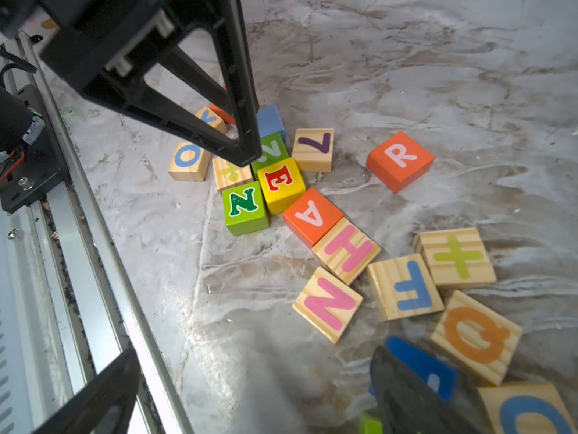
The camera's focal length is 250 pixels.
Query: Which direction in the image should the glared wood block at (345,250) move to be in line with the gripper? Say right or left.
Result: left
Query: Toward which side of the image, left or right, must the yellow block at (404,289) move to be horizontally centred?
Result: left
